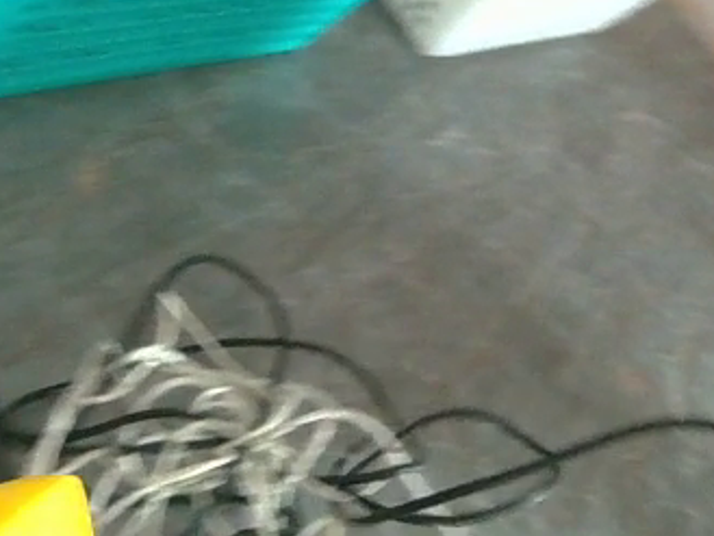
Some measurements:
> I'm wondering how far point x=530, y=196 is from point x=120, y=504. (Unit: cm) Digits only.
28.2
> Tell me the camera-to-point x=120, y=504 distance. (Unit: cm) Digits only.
28.9
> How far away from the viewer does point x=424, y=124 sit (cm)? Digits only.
46.4
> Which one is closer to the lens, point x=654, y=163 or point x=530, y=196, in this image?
point x=530, y=196
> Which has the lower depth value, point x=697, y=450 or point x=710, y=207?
point x=697, y=450
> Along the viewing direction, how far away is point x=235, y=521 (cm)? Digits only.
30.4
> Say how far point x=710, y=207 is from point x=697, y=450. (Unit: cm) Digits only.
19.6
